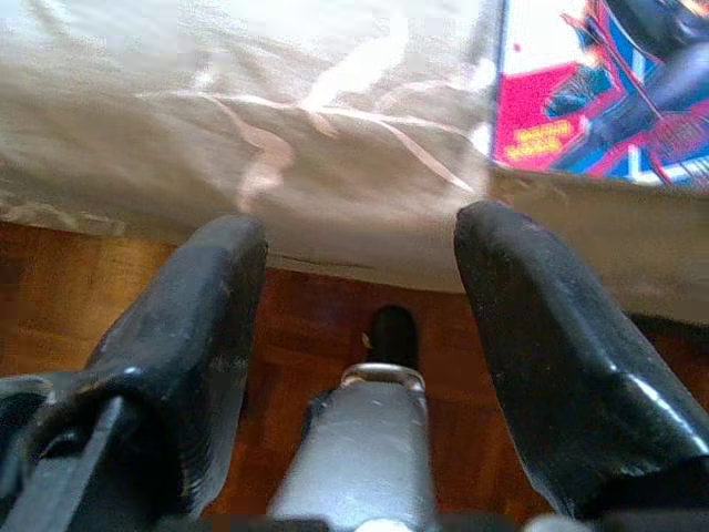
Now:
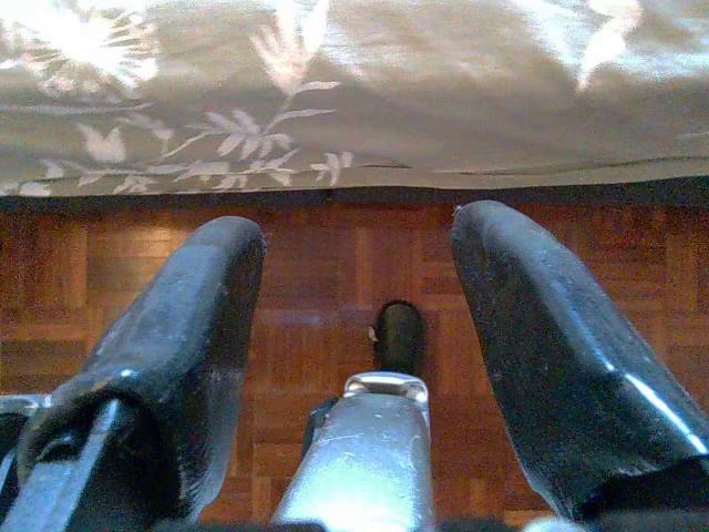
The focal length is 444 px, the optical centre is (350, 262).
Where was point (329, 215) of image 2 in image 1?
hidden
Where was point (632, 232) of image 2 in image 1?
hidden
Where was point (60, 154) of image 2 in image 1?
out of view
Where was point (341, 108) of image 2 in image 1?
[52, 201]
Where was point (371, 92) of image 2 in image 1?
[72, 195]
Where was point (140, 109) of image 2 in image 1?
out of view
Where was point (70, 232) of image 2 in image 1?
out of view
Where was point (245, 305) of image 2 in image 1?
on the gripper
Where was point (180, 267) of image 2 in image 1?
on the gripper
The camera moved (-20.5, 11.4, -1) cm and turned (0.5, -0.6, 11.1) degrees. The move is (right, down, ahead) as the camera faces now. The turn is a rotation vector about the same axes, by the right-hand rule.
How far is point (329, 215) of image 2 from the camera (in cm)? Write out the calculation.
Match in image 1: hidden, so can't triangulate
Depth by eye ≈ 69.3 cm
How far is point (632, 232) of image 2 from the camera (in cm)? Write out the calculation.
Match in image 1: hidden, so can't triangulate
Depth by eye ≈ 68.2 cm
